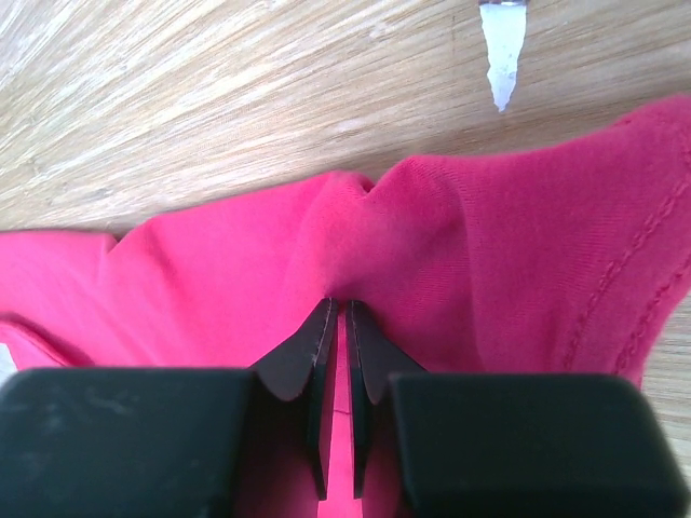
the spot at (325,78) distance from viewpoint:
131 millimetres
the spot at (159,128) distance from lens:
189 millimetres
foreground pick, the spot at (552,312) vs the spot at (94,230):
The spot at (552,312)
